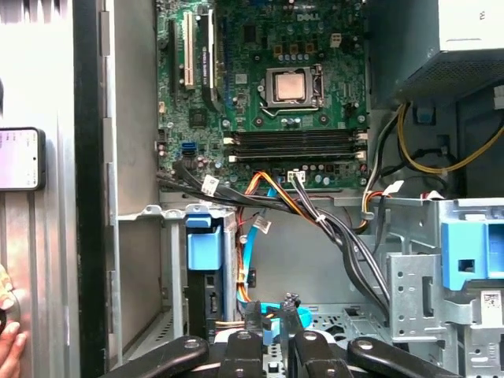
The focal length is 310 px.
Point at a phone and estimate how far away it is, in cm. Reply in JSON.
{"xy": [20, 157], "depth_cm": 38.2}
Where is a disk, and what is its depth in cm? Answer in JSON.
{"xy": [209, 292], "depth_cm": 23.0}
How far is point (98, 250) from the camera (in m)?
0.21
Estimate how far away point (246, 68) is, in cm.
36.6
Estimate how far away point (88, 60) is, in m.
0.21
